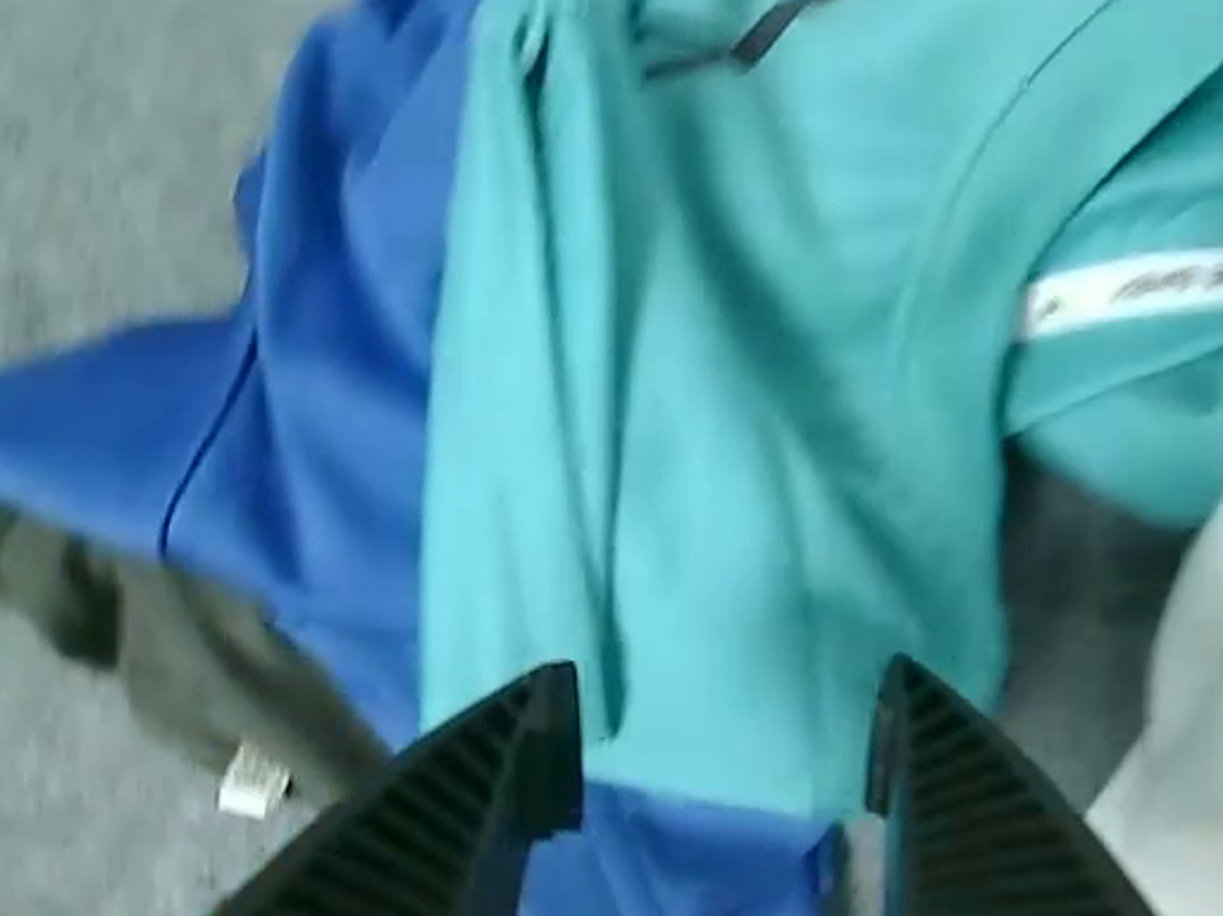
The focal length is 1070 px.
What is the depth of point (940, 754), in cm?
10.9
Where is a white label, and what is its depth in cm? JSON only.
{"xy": [1188, 280], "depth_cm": 18.1}
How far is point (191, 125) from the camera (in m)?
0.296
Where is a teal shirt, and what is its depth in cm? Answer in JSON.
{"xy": [737, 359], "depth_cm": 16.8}
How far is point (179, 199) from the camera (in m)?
0.292
